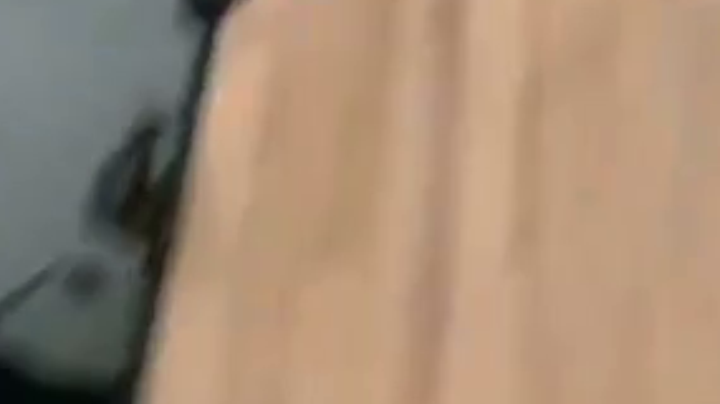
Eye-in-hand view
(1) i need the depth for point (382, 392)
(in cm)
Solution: 43.6 centimetres
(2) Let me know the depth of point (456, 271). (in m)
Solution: 0.460 metres
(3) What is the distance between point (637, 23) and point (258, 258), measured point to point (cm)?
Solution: 27.8 centimetres
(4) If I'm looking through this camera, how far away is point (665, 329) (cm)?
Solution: 39.7 centimetres
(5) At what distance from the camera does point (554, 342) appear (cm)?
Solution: 41.6 centimetres
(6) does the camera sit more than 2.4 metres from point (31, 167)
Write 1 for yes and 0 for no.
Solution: 0
